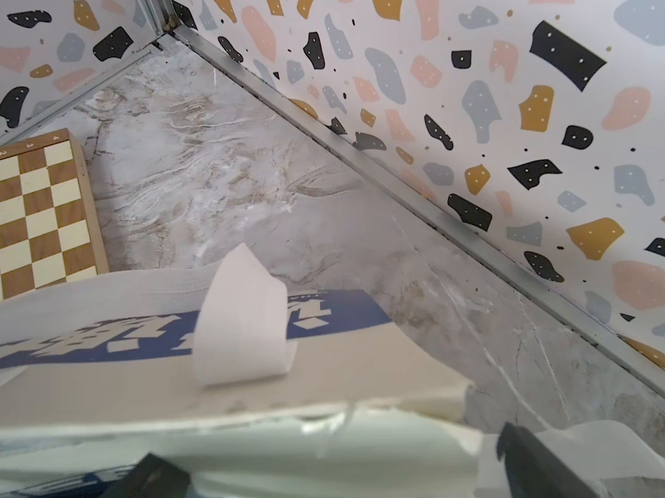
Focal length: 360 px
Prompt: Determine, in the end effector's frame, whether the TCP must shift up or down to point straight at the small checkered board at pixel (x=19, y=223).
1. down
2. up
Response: 1.

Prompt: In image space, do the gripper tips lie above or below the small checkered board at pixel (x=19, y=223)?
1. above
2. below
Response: 2.

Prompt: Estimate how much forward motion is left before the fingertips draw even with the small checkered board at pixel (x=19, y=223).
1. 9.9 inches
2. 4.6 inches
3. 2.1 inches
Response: 1.

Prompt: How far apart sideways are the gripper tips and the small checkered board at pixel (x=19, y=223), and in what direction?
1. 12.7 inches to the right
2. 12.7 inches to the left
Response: 2.

